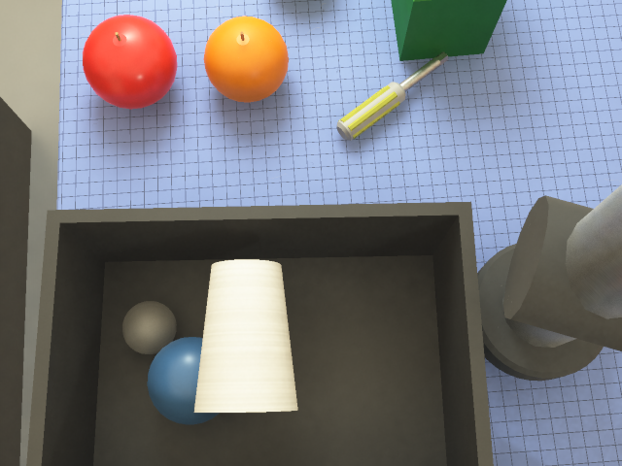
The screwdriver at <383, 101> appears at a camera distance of 64.9 cm.
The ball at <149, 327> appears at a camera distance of 57.2 cm.
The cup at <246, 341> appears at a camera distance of 49.6 cm.
